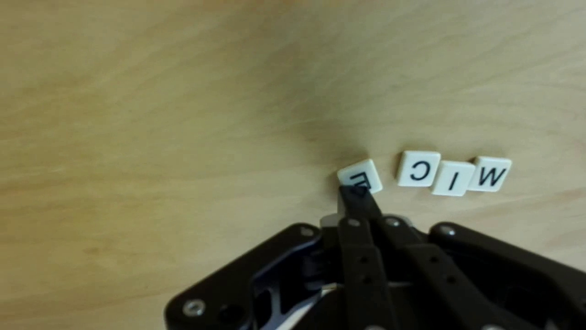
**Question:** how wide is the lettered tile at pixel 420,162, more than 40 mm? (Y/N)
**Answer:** N.

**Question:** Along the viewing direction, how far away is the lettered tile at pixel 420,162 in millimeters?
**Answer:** 165 mm.

